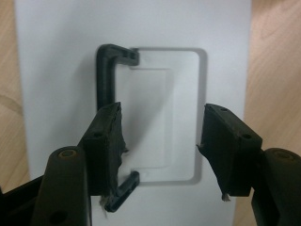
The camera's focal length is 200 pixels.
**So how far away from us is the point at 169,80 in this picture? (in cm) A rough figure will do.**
The point at 169,80 sits about 16 centimeters away.

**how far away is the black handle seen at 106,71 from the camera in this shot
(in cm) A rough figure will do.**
I'd estimate 11 centimeters.

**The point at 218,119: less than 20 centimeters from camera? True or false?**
True.

